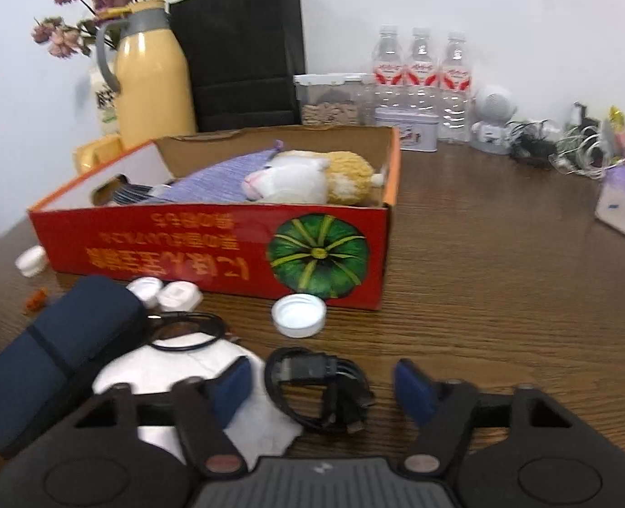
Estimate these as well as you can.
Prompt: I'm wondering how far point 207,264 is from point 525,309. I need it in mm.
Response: Close to 219 millimeters.

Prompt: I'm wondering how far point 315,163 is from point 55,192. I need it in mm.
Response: Close to 270 millimeters.

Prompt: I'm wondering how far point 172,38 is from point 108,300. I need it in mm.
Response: Close to 494 millimeters.

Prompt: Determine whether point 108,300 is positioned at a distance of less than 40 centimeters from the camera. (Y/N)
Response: Y

